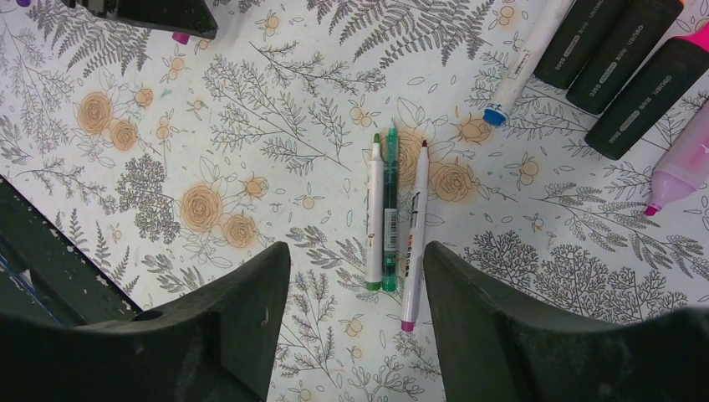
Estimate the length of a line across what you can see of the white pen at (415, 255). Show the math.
Actual size ≈ 13.2 cm
Edges: (408, 331), (426, 142)
Apparent size = √((426 − 408)² + (331 − 142)²) = 190 px
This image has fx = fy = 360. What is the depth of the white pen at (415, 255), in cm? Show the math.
Distance from the camera = focal length × actual size ÷ apparent size = 360 × 13.2 ÷ 190 = 25.0 cm
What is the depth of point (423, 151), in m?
0.254
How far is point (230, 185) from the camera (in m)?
0.298
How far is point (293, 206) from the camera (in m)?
0.284
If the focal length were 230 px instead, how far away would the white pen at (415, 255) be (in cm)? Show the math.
Distance from the camera = focal length × actual size ÷ apparent size = 230 × 13.2 ÷ 190 = 16.0 cm
